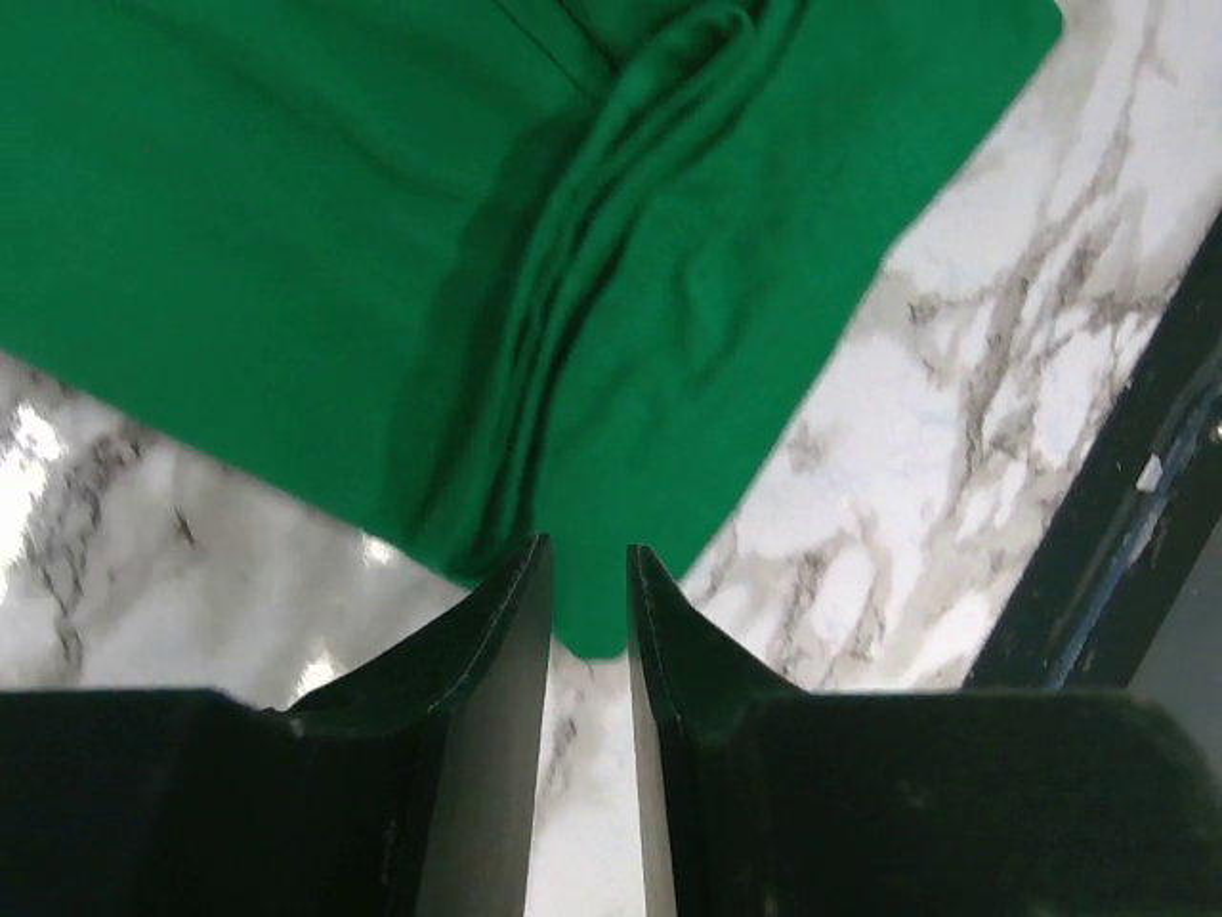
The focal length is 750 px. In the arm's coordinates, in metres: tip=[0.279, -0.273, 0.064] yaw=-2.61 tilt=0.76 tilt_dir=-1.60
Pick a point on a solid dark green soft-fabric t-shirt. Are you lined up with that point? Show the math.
Solid dark green soft-fabric t-shirt: pixel (485, 272)
Spot straight below the gripper: (525, 516)
Offset right in the picture ≈ -0.006 m
Offset up in the picture ≈ 0.056 m
Picture right, in the arm's axes = (cos(yaw), sin(yaw)) = (cos(-2.61), sin(-2.61)) = (-0.862, -0.507)
Picture up, in the arm's axes = (-sin(yaw), cos(yaw)) = (0.507, -0.862)
Move = offset right × picture right + offset up × picture up = -0.006 × (-0.862, -0.507) + 0.056 × (0.507, -0.862) = (0.034, -0.045) m
Goal = tip + move = (0.279, -0.273) + (0.034, -0.045) = (0.313, -0.318) m
Length of the move = √(0.034² + (-0.045)²) = 0.056 m
Lined up (within 0.02 m)? 0.056 ≥ 0.02, so no
